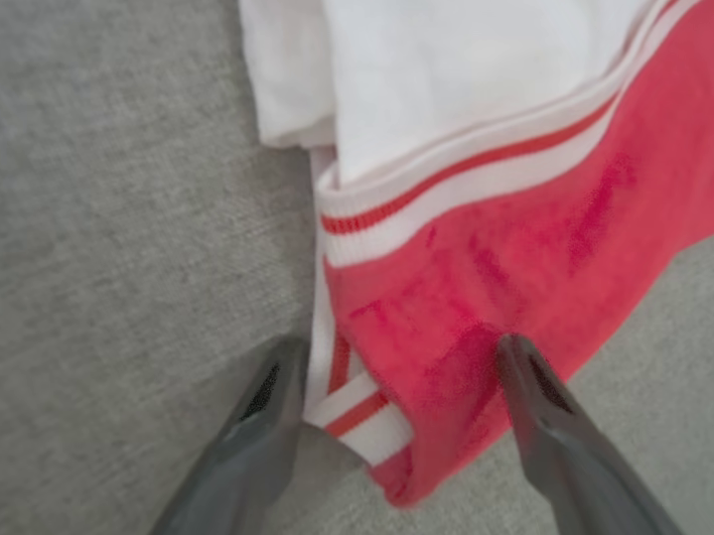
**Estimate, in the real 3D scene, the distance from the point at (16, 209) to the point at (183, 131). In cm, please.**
Estimated: 2.9 cm.

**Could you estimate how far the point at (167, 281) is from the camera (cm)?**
The point at (167, 281) sits about 8.9 cm away.

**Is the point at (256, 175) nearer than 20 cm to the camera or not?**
yes

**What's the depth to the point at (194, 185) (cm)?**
The depth is 9.1 cm.

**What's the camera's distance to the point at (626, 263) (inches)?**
It's roughly 5.0 in from the lens.

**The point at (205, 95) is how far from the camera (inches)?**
I'd say 3.6 in.

